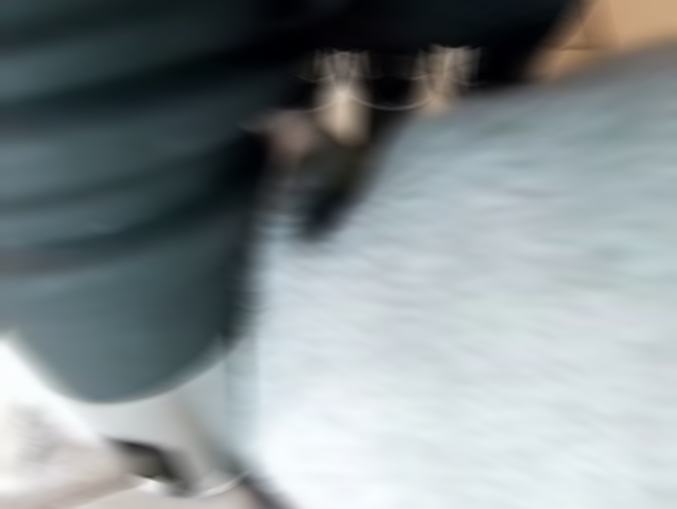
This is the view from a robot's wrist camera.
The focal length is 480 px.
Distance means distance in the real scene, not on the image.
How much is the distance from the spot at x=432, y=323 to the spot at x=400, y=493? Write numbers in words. one inch
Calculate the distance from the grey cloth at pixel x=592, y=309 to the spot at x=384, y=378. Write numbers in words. one inch
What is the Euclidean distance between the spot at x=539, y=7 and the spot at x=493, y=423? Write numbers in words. two inches
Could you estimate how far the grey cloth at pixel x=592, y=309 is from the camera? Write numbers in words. two inches
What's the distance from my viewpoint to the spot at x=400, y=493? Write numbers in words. three inches
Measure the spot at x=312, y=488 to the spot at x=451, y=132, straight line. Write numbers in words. two inches
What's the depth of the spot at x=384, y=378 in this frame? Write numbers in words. three inches
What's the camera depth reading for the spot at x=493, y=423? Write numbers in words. two inches
